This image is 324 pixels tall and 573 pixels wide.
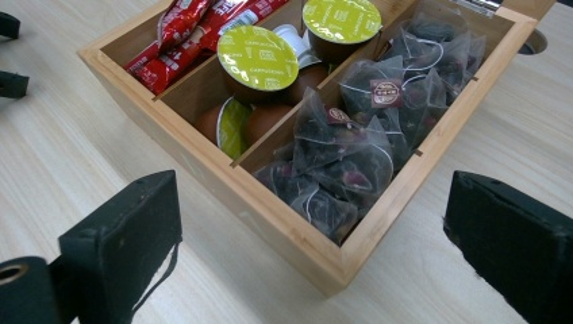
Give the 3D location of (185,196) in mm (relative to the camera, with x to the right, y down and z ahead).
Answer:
(-78, 27, 229)

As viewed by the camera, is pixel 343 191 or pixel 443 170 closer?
pixel 343 191

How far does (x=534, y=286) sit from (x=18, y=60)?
0.44 metres

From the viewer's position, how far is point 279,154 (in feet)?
0.61

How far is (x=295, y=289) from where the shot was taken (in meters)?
0.20

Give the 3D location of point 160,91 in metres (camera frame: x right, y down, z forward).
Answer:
(-0.093, -0.052, 0.216)

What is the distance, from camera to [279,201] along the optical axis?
0.477 ft

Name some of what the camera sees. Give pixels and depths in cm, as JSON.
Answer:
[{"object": "box", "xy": [284, 223], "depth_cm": 14.1}, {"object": "capsules", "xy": [258, 57], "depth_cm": 18.5}]

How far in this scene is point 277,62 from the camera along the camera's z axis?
190 mm

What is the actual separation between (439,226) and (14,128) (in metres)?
0.37

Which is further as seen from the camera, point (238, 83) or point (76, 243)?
point (238, 83)

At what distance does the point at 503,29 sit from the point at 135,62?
0.27 m

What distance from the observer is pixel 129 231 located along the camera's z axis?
6.5 centimetres

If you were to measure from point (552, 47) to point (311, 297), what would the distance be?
34.2cm

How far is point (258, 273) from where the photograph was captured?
0.20 m

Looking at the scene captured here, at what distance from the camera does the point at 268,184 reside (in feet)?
0.58

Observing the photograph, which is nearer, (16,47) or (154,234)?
(154,234)

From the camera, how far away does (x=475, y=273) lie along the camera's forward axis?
7.75 inches
